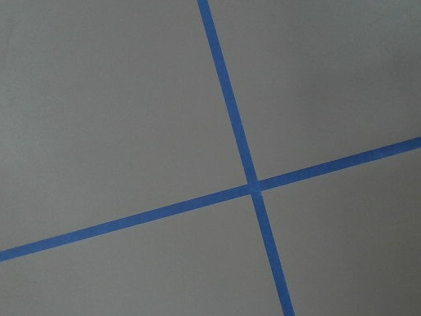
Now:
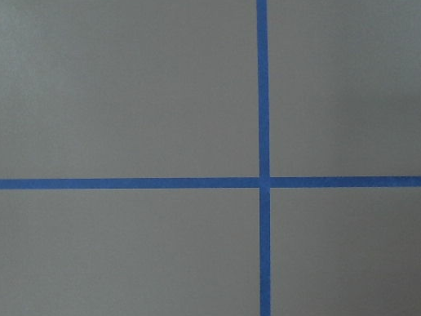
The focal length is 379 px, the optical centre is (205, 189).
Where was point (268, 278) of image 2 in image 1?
[283, 279]
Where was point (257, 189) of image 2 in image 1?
[249, 196]
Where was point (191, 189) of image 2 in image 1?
[185, 213]
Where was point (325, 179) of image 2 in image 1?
[312, 168]
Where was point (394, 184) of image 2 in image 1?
[381, 155]
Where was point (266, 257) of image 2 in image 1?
[275, 259]
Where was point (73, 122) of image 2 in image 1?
[57, 177]
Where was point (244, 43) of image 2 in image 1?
[199, 59]
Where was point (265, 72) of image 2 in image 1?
[227, 81]
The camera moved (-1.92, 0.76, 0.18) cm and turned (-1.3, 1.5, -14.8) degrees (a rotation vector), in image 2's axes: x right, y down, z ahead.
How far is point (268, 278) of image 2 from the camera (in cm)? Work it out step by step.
In image 1: (283, 279)
Lens distortion: small
Corrected for the turn = (283, 279) rotated by (1.3, -1.5, 14.8) degrees = (248, 285)
Disparity in x = 248 − 268 = -20 px
Pixels from centre = 248 − 205 = 43 px
Depth = (focal length × move right − pixels from centre × move ahead) / disparity = (379 × (-1.92) − 43 × 0.18) / (-20) = (-727.68 − 7.74) / (-20) = -735.42 / (-20) = 36.8 cm
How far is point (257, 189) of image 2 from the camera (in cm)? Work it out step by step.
In image 1: (249, 196)
Lens distortion: small
Corrected for the turn = (249, 196) rotated by (1.3, -1.5, 14.8) degrees = (237, 197)
Disparity in x = 237 − 257 = -20 px
Pixels from centre = 237 − 205 = 32 px
Depth = (focal length × move right − pixels from centre × move ahead) / disparity = (379 × (-1.92) − 32 × 0.18) / (-20) = (-727.68 − 5.76) / (-20) = -733.44 / (-20) = 36.7 cm
